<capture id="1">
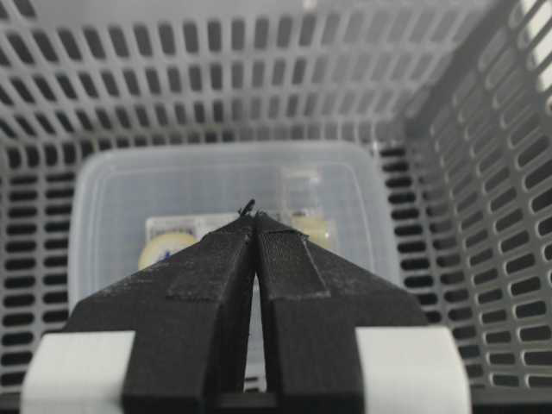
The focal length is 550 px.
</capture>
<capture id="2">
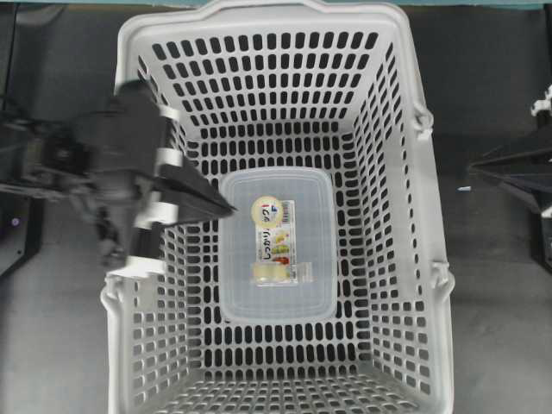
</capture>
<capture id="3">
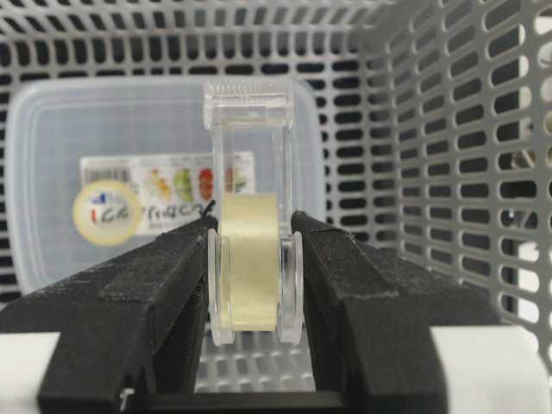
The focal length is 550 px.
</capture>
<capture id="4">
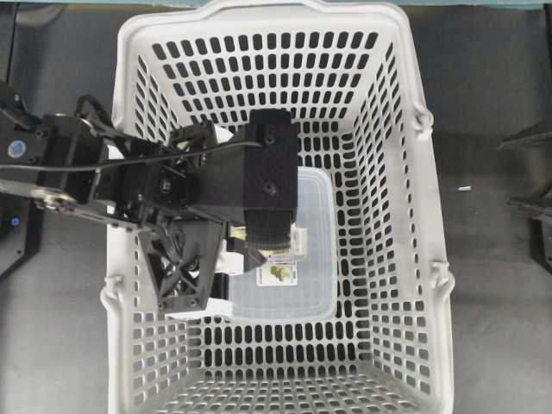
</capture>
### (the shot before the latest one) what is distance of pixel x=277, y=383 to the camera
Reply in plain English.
About 41.4 cm.

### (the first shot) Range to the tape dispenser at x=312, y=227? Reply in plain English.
It's about 33.9 cm away.

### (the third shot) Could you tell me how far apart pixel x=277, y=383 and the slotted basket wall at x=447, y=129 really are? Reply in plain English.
I get 22.3 cm.

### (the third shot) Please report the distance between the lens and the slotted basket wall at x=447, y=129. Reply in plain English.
I'd estimate 37.3 cm.

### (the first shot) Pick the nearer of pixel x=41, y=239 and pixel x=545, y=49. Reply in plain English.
Pixel x=545, y=49 is in front.

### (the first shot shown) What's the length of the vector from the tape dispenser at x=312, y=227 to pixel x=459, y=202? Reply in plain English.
Roughly 16.1 cm in a straight line.

